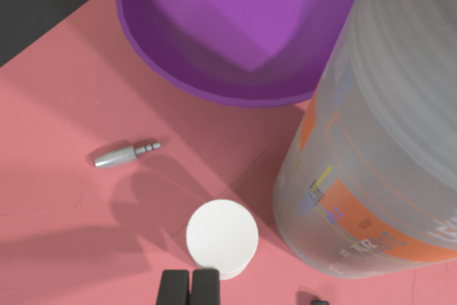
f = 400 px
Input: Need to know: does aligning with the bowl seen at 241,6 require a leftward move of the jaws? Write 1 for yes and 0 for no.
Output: 0
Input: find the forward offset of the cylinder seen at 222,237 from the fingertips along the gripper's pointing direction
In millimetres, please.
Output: Ignoring sideways offset, the cylinder seen at 222,237 is ahead of the fingertips along the tool axis by 8 millimetres.
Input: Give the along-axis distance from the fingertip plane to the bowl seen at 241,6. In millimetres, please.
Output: The along-axis distance from the fingertips to the bowl seen at 241,6 works out to 124 millimetres.
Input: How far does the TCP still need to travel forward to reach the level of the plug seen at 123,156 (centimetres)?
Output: The plug seen at 123,156 lies ahead of the gripper tips, along the gripper axis, by 5.9 centimetres.
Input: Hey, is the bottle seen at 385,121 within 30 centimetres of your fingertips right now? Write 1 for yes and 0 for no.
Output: 1
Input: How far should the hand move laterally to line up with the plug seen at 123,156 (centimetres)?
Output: The left/right gap between the gripper fingers and the plug seen at 123,156 measures 3.7 centimetres to the left.
